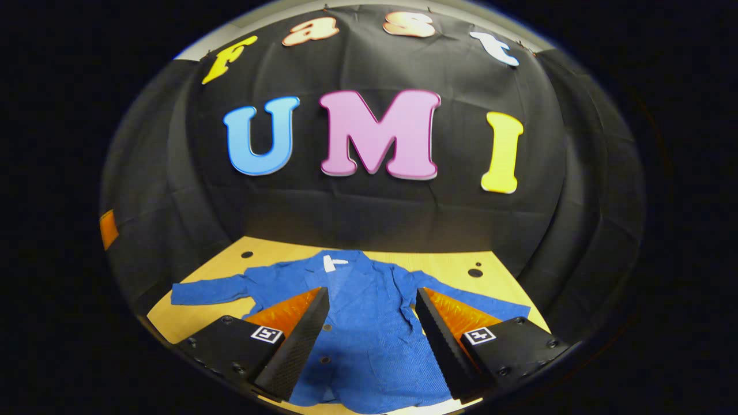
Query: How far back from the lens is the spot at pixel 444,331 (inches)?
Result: The spot at pixel 444,331 sits about 3 inches away.
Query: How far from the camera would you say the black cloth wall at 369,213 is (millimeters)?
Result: Approximately 618 millimeters.
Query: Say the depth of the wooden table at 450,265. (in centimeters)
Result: About 58 centimeters from the camera.
